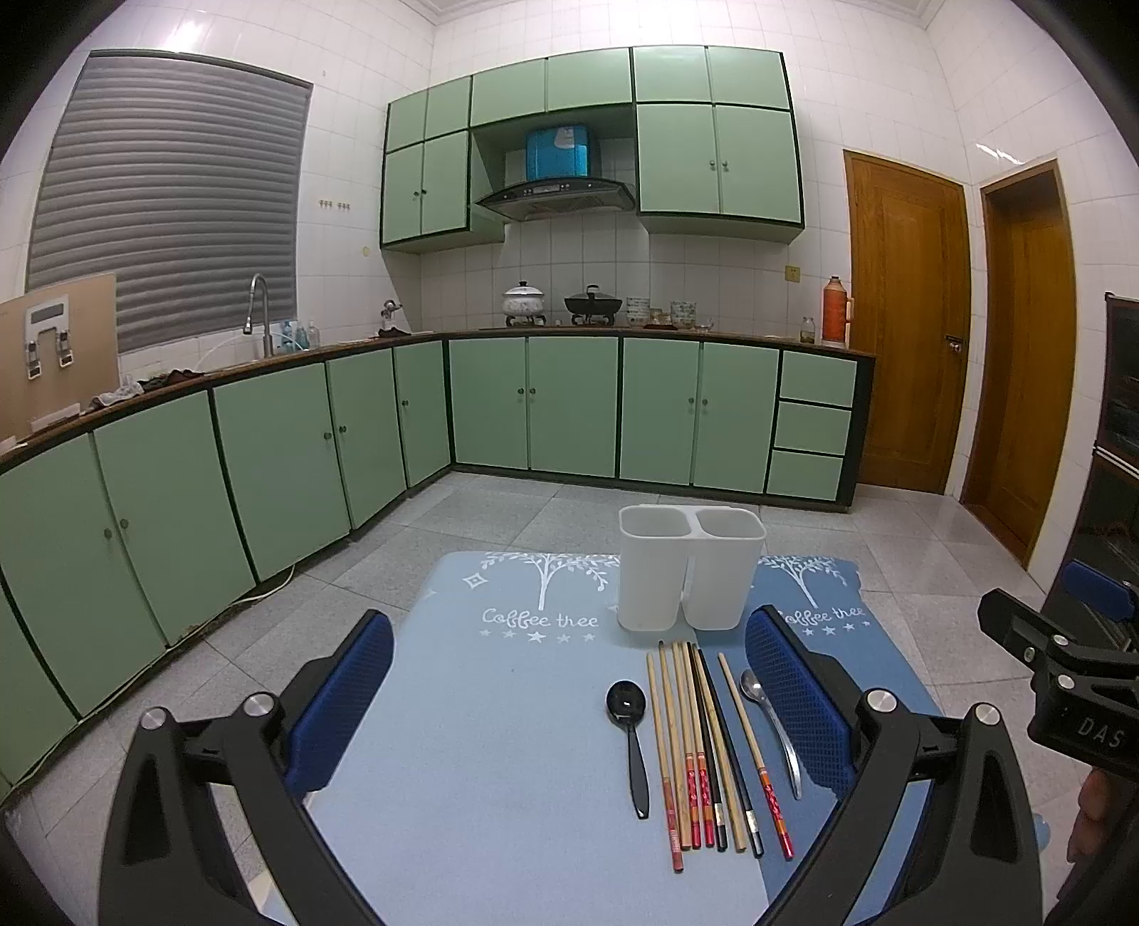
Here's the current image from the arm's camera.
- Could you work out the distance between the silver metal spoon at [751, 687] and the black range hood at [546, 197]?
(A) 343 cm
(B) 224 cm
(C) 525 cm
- (B)
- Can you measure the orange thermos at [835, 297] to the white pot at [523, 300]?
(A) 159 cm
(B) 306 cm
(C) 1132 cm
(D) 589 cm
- (A)
